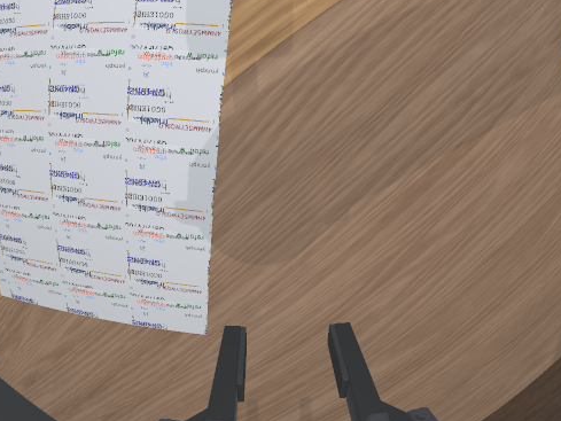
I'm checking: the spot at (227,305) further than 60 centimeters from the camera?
No
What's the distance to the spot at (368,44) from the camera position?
22.2 centimeters
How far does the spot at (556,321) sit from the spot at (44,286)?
55.5 centimeters
